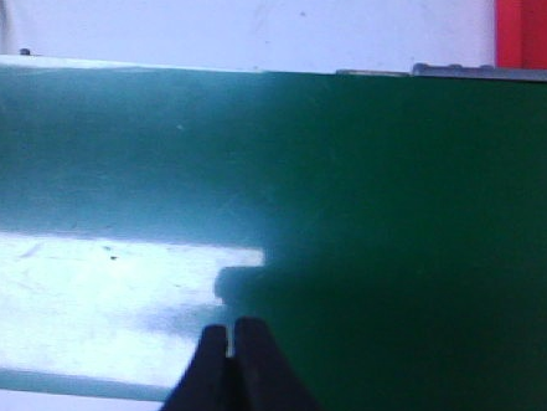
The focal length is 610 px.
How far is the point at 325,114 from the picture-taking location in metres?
0.272

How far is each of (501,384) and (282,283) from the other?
9.7 cm

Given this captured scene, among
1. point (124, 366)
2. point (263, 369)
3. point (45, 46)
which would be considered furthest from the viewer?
point (45, 46)

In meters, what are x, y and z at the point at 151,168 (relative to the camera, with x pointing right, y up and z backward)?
(-0.054, 0.017, -0.268)

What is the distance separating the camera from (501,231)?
0.267 meters

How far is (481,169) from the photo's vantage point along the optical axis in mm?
270

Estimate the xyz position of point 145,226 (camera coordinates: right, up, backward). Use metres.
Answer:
(-0.056, -0.009, -0.265)

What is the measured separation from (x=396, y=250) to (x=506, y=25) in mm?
140

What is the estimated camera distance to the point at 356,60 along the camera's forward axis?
13.77 inches

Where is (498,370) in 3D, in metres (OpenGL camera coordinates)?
(0.092, -0.068, -0.259)

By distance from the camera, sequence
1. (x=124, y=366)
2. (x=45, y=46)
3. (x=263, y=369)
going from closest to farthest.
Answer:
(x=263, y=369) → (x=124, y=366) → (x=45, y=46)

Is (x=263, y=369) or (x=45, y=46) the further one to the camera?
(x=45, y=46)

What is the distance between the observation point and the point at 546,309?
263 mm

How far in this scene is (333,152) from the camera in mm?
270

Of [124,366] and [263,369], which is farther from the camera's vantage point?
[124,366]

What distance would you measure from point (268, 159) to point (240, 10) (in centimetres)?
12.6

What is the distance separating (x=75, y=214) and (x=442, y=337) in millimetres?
165

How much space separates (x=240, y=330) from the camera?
111 millimetres

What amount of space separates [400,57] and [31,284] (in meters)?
0.230

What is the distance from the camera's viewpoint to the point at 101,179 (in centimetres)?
26.7

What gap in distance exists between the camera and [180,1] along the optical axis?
354 mm

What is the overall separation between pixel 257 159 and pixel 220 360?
0.178 m
